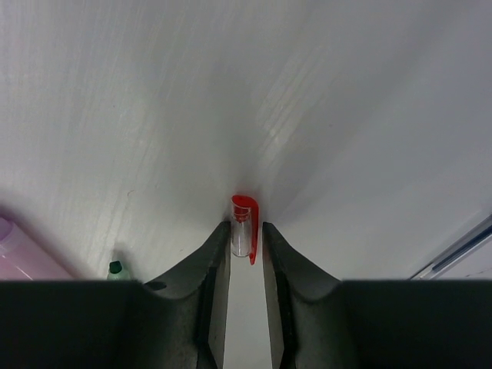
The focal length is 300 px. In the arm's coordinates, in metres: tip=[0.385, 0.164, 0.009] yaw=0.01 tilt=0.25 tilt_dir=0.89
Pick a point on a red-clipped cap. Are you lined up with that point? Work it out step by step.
Red-clipped cap: at (242, 227)
Spot straight below the gripper: (245, 226)
Offset right in the image ~ -0.002 m
Offset up in the image ~ 0.005 m
Image right, in the arm's axes = (cos(yaw), sin(yaw)) = (cos(0.01), sin(0.01)) = (1.000, 0.010)
Image up, in the arm's axes = (-sin(yaw), cos(yaw)) = (-0.010, 1.000)
Move = offset right * image right + offset up * image up = -0.002 * (1.000, 0.010) + 0.005 * (-0.010, 1.000) = (-0.002, 0.005) m
Target = tip + move = (0.385, 0.164) + (-0.002, 0.005) = (0.383, 0.169) m
Length of the move = sqrt((-0.002)**2 + 0.005**2) = 0.005 m
Lined up (within 0.02 m)? 0.005 < 0.02, so yes
